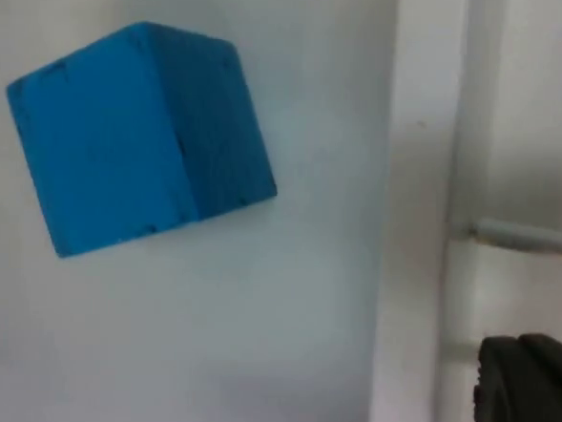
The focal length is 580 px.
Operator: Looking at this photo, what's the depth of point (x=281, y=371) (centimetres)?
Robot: Close to 20.1 cm.
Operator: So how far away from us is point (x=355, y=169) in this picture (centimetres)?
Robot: 17.9 cm, roughly.
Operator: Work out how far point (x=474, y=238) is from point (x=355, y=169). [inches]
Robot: Approximately 1.6 in.
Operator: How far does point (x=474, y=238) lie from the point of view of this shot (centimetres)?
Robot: Estimated at 16.1 cm.
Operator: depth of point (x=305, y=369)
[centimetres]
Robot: Point (x=305, y=369) sits about 19.5 cm away.
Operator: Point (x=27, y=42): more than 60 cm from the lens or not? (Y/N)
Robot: N
